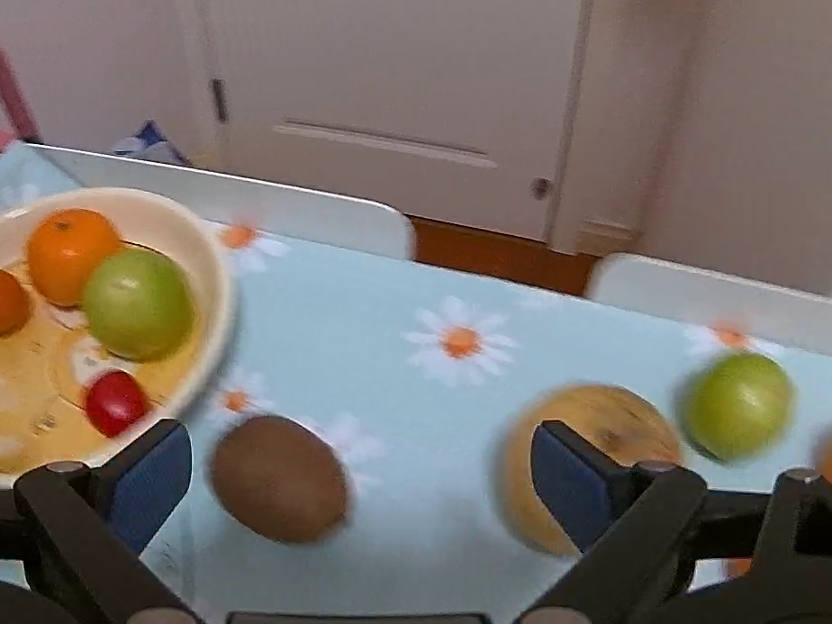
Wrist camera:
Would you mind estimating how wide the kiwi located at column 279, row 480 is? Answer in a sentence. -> Measured across, the kiwi located at column 279, row 480 comes to 5.8 centimetres.
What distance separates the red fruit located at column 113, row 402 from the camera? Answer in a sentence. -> In camera coordinates, the red fruit located at column 113, row 402 has a depth of 28.3 centimetres.
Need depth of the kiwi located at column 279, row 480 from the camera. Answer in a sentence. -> From the lens, the kiwi located at column 279, row 480 is about 25.1 centimetres away.
